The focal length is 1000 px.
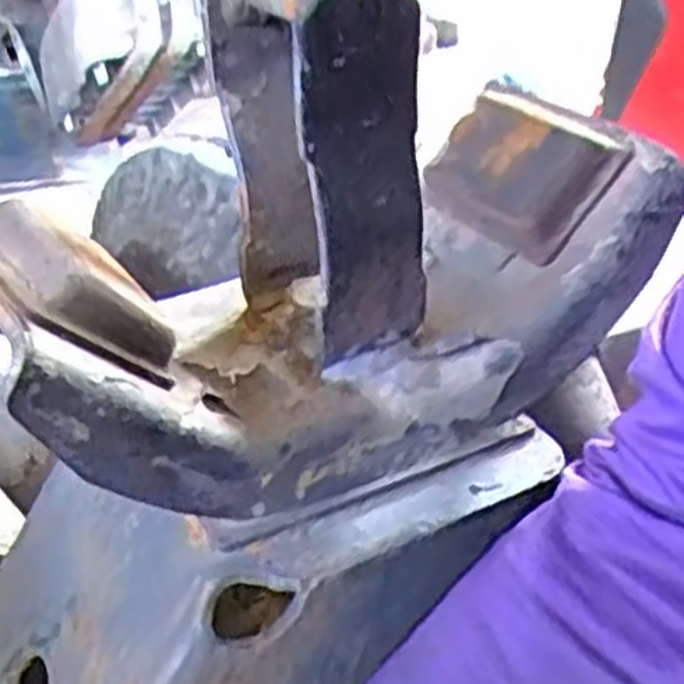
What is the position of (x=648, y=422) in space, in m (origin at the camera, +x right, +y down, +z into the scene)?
(0.092, 0.024, 0.299)

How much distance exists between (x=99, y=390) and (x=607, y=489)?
0.159 metres

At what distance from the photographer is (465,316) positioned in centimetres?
32.0

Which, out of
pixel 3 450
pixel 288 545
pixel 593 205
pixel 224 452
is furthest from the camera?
pixel 3 450

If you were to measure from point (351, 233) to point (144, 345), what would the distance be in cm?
6.4

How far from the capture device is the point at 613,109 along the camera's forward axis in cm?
158.2

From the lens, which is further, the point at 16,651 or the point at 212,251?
the point at 212,251

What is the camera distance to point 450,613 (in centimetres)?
31.2

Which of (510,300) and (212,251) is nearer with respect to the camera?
(510,300)

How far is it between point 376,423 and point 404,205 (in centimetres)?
6.1

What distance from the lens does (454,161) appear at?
337 millimetres

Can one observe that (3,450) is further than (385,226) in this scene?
Yes

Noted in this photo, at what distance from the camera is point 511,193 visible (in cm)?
31.4

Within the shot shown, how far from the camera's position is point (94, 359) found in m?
0.233

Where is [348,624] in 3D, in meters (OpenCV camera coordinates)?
(0.002, 0.086, 0.301)

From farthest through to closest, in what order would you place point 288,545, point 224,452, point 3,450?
point 3,450, point 288,545, point 224,452

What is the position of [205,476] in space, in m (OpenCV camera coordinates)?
(-0.035, 0.035, 0.255)

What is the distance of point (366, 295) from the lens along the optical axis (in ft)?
0.923

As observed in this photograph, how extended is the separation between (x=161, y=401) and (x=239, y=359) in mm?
54

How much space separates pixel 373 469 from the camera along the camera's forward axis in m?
0.288

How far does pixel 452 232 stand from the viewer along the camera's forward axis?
13.45 inches

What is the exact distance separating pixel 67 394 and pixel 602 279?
17.1 centimetres

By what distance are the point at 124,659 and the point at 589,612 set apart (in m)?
0.137
